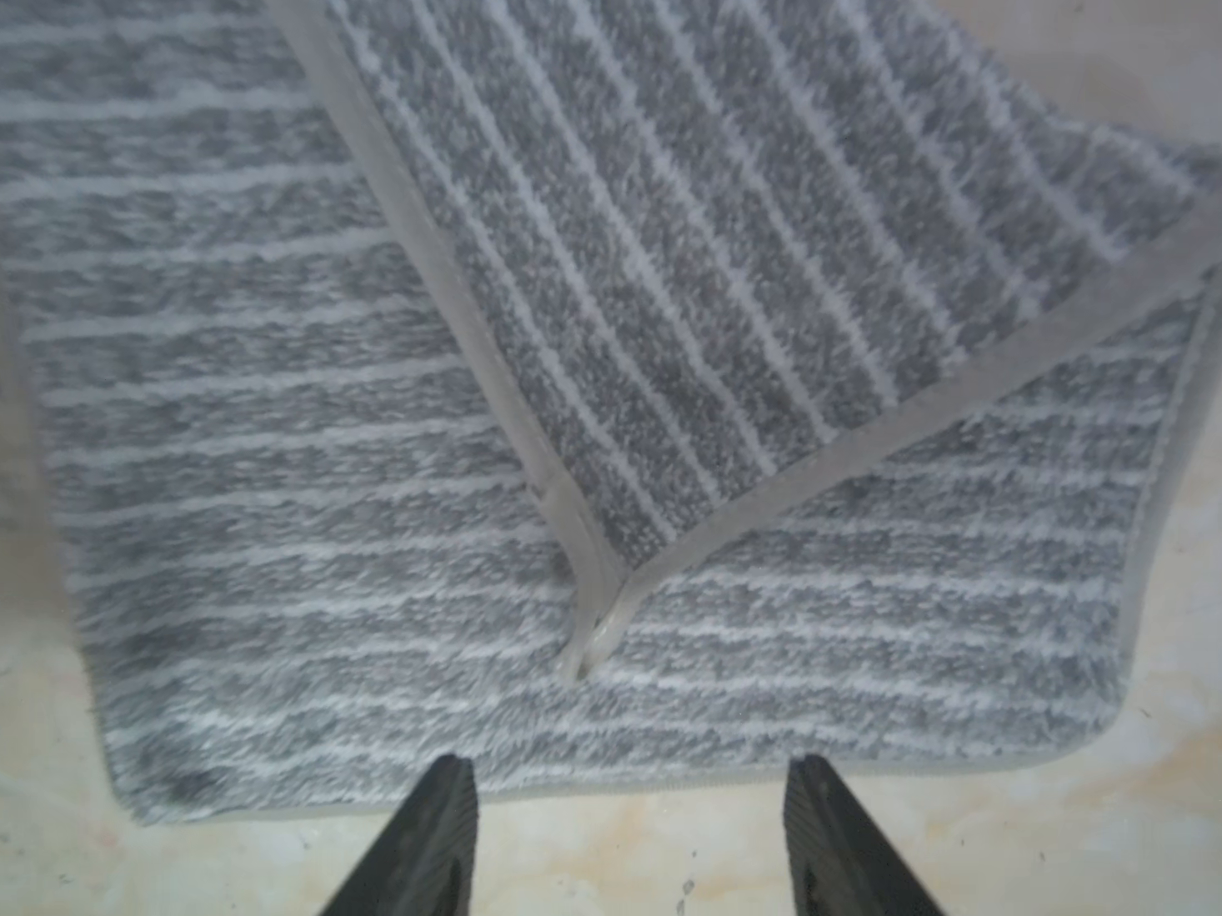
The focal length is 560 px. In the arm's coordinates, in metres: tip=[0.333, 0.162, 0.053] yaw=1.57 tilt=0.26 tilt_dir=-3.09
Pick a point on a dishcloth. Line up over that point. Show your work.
Dishcloth: pixel (377, 435)
Where the gripper would land: (654, 621)
Offset right in the image ≈ -0.061 m
Offset up in the image ≈ 0.043 m
Image right, in the arm's axes = (cos(yaw), sin(yaw)) = (cos(1.57), sin(1.57)) = (0.001, 1.000)
Image up, in the arm's axes = (-sin(yaw), cos(yaw)) = (-1.000, 0.001)
Move = offset right * image right + offset up * image up = -0.061 * (0.001, 1.000) + 0.043 * (-1.000, 0.001) = (-0.043, -0.061) m
Goal = tip + move = (0.333, 0.162) + (-0.043, -0.061) = (0.290, 0.101) m
Distance to move = sqrt((-0.043)^2 + (-0.061)^2) = 0.075 m
Lined up before moving (within 0.02 m)? 0.075 >= 0.02, so no
